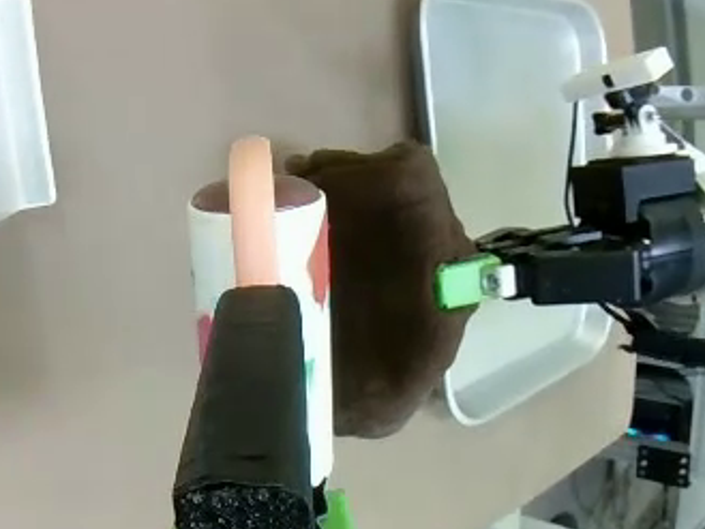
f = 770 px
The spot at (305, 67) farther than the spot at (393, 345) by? 3.6 in
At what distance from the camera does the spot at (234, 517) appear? 4.0 in
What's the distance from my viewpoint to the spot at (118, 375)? 16.3 in
